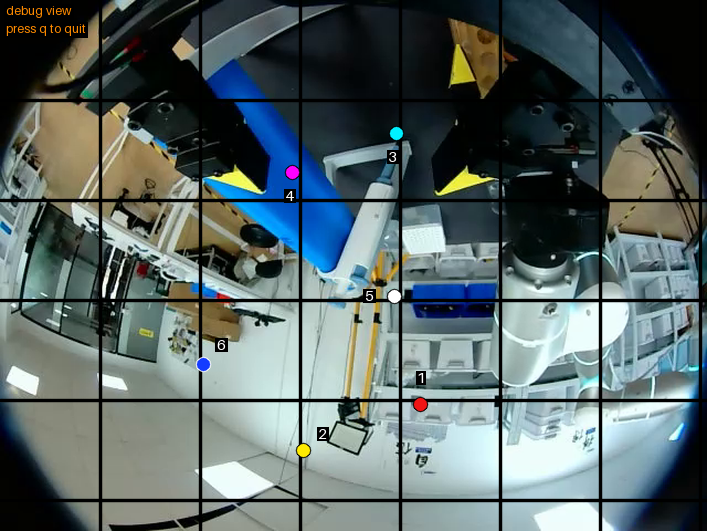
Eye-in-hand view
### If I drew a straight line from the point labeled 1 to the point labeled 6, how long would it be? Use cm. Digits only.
344

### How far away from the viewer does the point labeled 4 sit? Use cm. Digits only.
16

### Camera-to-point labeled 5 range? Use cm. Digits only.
212

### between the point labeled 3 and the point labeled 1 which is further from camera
point labeled 1

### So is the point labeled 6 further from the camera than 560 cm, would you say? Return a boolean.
false

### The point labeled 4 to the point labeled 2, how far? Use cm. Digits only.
295

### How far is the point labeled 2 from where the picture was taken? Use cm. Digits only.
211

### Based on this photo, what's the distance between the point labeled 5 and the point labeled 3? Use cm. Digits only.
187

